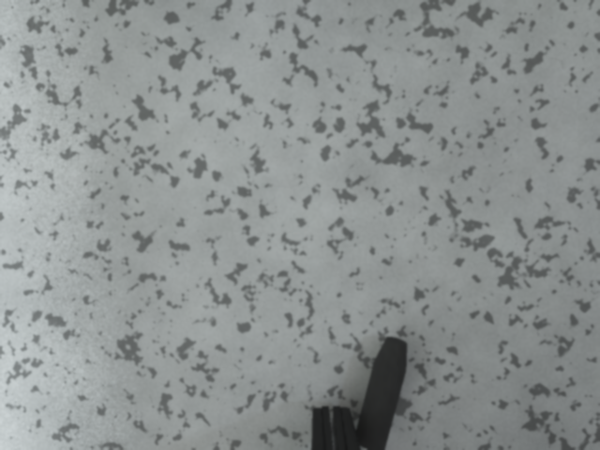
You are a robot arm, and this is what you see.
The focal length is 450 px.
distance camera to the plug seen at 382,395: 12 cm
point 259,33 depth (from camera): 12 cm
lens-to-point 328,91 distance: 12 cm
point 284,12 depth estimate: 12 cm
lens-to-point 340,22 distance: 12 cm
